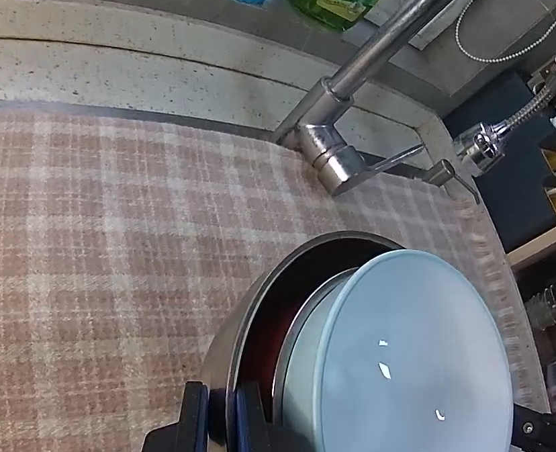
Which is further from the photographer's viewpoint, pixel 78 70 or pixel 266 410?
pixel 78 70

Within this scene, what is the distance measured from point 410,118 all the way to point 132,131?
1.601 feet

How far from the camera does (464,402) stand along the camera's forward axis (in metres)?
0.150

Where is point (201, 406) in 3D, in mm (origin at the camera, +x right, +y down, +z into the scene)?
(-19, 47, 99)

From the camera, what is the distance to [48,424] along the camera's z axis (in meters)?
0.163

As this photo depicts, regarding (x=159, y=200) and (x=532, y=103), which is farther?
(x=532, y=103)

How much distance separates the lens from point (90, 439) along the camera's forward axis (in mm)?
171

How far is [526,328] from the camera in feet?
1.627

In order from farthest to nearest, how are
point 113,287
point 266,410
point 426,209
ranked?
point 426,209 → point 113,287 → point 266,410

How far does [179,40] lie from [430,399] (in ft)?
1.304

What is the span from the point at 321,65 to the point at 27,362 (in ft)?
1.513

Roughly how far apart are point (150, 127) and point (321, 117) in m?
0.146

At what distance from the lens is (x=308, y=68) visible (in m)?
0.493

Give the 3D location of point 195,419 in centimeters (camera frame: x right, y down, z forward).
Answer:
(-1.9, 4.7, 9.1)

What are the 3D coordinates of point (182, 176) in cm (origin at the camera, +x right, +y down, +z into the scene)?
(-6.8, -3.7, 29.5)

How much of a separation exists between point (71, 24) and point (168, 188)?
213mm

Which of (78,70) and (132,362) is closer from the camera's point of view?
(132,362)

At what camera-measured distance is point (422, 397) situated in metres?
0.146

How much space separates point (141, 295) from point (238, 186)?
12.6 cm

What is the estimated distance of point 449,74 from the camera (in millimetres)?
626

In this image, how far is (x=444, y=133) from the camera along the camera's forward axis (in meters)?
0.628

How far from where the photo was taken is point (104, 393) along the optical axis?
0.612ft

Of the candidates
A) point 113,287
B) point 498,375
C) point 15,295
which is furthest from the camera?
point 113,287
